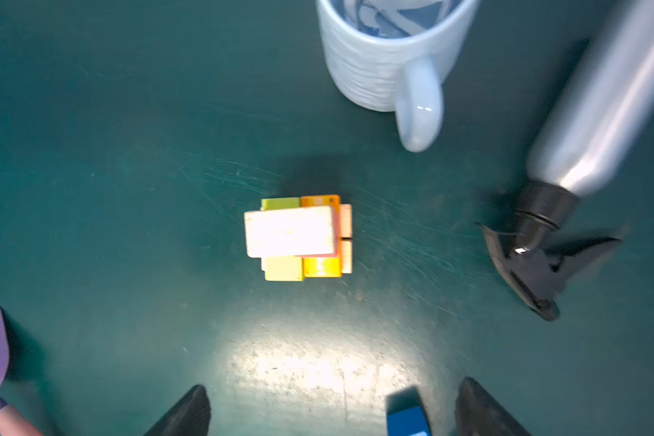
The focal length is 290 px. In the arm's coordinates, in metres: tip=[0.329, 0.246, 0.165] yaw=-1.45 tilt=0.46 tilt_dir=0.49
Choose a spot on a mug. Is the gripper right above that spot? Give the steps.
Mug: pixel (388, 75)
Spot straight below the gripper: (352, 290)
Offset right in the picture ≈ 0.025 m
Offset up in the picture ≈ 0.136 m
Picture right, in the arm's axes = (cos(yaw), sin(yaw)) = (cos(-1.45), sin(-1.45)) = (0.121, -0.993)
Picture up, in the arm's axes = (-sin(yaw), cos(yaw)) = (0.993, 0.121)
Move = offset right * picture right + offset up * picture up = 0.025 * (0.121, -0.993) + 0.136 * (0.993, 0.121) = (0.138, -0.008) m
Goal = tip + move = (0.329, 0.246) + (0.138, -0.008) = (0.467, 0.238) m
Distance to move = sqrt(0.138^2 + (-0.008)^2) = 0.138 m
Lined up (within 0.02 m)? 0.138 >= 0.02, so no
